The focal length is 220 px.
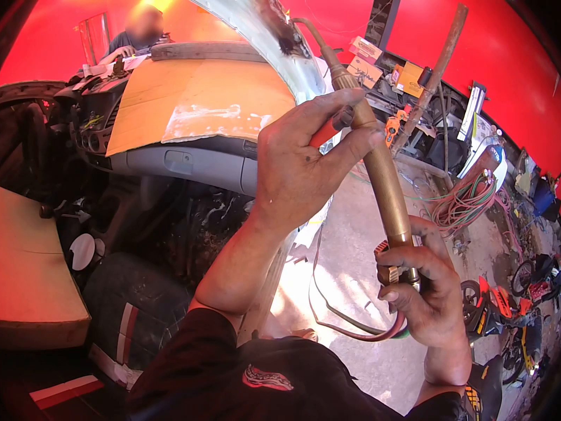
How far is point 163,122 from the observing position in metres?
0.421

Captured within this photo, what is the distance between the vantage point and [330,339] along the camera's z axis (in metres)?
1.316

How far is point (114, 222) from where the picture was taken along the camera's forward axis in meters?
0.684

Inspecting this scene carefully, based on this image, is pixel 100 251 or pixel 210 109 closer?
pixel 210 109

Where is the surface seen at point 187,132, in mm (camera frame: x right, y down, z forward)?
(-191, -165, 394)

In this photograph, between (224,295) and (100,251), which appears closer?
(224,295)

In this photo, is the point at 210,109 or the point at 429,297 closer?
the point at 429,297

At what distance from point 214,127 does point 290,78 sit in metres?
0.182

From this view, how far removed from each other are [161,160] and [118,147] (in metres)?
0.162

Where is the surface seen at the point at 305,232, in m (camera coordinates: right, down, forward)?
(0.175, 0.158, 1.511)

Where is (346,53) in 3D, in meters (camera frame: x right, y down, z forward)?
(0.851, -1.961, 2.059)

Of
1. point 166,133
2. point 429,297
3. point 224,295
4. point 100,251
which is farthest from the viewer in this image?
point 100,251

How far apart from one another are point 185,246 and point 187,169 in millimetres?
449

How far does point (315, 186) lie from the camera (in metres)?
0.166

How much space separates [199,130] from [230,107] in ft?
0.298

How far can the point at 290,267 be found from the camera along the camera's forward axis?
5.380ft

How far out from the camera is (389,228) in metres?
0.178

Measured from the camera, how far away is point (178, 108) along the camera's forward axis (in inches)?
17.04

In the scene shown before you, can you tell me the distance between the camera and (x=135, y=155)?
1.790 feet

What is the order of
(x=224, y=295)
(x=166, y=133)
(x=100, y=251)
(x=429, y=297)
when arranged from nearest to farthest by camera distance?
1. (x=429, y=297)
2. (x=224, y=295)
3. (x=166, y=133)
4. (x=100, y=251)

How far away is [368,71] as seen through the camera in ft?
6.590

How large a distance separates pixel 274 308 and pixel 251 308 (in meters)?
0.647

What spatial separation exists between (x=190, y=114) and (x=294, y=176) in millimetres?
388
